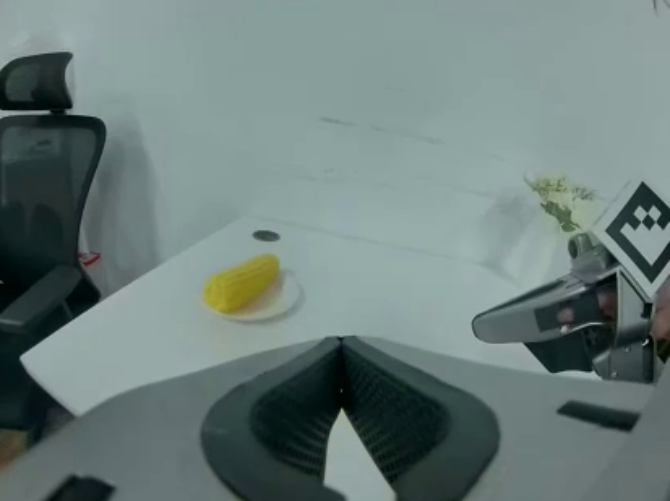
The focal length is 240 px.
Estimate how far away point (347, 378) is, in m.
0.10
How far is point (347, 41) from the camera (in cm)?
57.4
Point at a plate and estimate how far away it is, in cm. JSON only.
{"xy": [279, 302], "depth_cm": 35.4}
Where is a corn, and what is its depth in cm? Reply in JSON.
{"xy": [240, 282], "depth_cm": 32.0}
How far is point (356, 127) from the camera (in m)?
0.63
